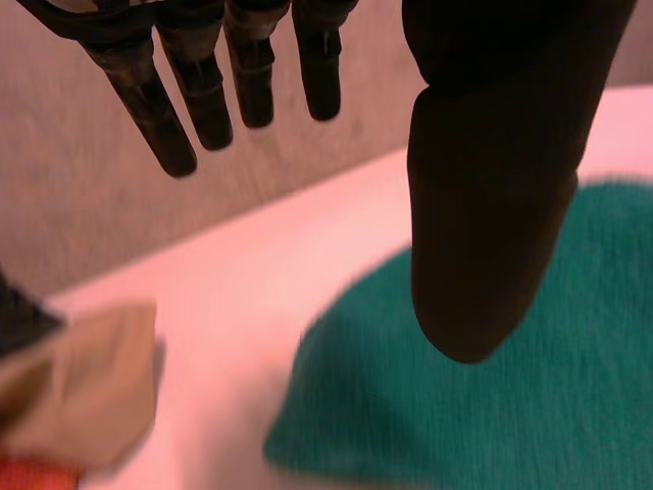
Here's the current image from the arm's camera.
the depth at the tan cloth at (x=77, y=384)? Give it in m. 0.237
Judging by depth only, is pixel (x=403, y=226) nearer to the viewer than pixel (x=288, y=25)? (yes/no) Yes.
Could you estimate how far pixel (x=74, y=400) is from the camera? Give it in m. 0.232
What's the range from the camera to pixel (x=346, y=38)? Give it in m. 0.691
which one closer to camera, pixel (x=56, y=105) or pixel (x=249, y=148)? pixel (x=56, y=105)
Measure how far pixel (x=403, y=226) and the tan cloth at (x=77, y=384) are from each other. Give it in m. 0.334
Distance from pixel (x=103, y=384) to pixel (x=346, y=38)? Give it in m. 0.654
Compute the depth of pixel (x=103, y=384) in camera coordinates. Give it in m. 0.250
